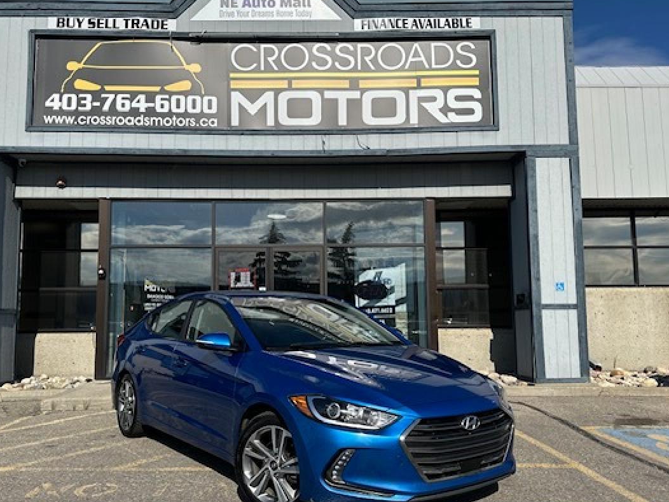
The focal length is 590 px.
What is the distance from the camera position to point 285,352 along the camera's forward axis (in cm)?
426

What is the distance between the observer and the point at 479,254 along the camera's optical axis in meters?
12.4

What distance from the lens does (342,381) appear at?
12.2 feet

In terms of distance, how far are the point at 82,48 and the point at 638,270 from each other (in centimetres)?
1191

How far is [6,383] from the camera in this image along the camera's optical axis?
33.9 ft

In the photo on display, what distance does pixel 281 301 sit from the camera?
538cm

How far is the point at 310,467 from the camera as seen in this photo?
11.5ft

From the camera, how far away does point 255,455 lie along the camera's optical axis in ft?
12.9

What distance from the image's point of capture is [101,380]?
10.5 meters

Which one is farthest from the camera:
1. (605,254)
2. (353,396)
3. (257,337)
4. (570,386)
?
(605,254)

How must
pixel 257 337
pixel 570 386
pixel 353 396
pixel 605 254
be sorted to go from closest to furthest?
pixel 353 396 < pixel 257 337 < pixel 570 386 < pixel 605 254

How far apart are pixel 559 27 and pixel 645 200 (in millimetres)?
3856

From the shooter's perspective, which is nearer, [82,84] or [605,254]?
[82,84]

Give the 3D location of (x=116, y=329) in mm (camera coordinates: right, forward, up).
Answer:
(-4074, 10834, -1475)

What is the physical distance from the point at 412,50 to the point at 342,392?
28.9ft

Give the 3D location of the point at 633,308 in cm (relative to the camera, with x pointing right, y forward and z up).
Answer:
(619, 1246, -119)

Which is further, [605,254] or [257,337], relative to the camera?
[605,254]

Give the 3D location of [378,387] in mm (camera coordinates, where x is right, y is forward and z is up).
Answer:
(271, 3680, -855)

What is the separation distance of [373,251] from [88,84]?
604 cm

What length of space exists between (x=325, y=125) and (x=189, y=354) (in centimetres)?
671

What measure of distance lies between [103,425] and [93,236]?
20.0ft

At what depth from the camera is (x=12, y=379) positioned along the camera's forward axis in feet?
34.6

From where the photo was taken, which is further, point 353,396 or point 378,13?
point 378,13
